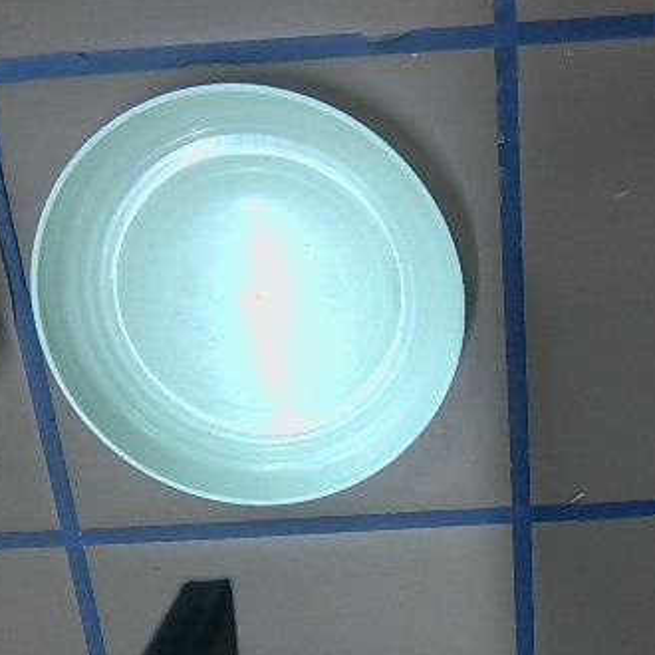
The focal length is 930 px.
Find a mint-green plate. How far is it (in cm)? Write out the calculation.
Position in the image: (247, 272)
Edge pixels: (34, 293), (461, 293)
Apparent size = 461 − 34 = 427 px
Real size ≈ 19.5 cm
Depth = focal length × real size ÷ apparent size = 930 × 19.5 ÷ 427 = 42.5 cm
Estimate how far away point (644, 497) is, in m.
0.482
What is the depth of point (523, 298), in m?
0.446
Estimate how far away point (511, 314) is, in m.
0.449
